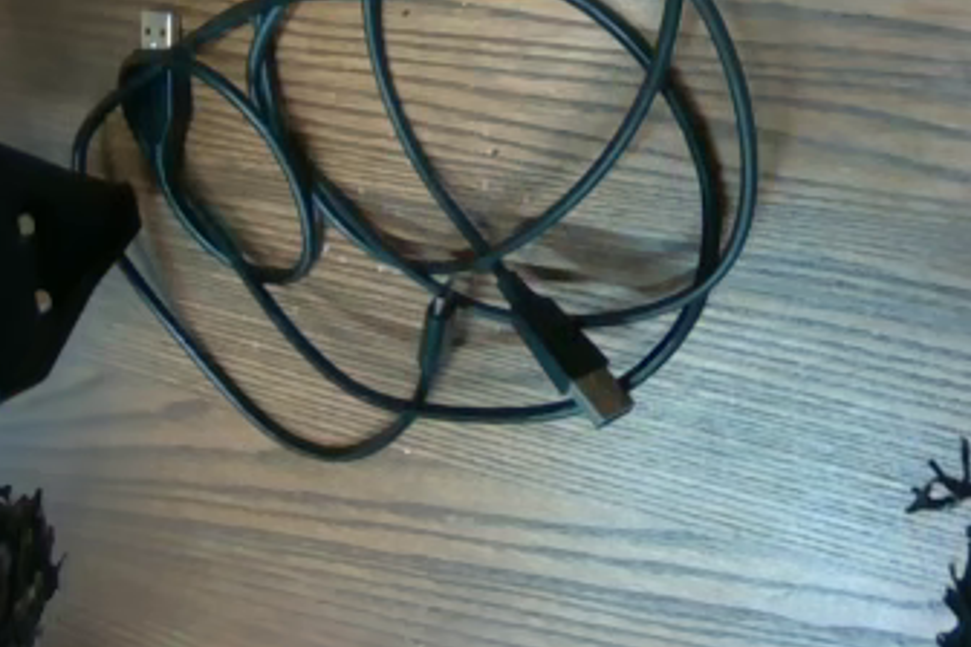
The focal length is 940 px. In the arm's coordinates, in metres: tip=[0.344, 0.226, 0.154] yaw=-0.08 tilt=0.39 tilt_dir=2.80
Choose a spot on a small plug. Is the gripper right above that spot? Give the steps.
Small plug: pixel (567, 356)
Where the gripper would land: (738, 177)
Offset right in the image: about -0.038 m
Offset up in the image: about -0.049 m
Image right, in the arm's axes = (cos(yaw), sin(yaw)) = (cos(-0.08), sin(-0.08)) = (0.997, -0.080)
Image up, in the arm's axes = (-sin(yaw), cos(yaw)) = (0.080, 0.997)
Move = offset right * image right + offset up * image up = -0.038 * (0.997, -0.080) + (-0.049) * (0.080, 0.997) = (-0.042, -0.046) m
Goal = tip + move = (0.344, 0.226) + (-0.042, -0.046) = (0.302, 0.180) m
Distance to move = sqrt((-0.042)^2 + (-0.046)^2) = 0.062 m
Lined up (within 0.02 m)? 0.062 >= 0.02, so no
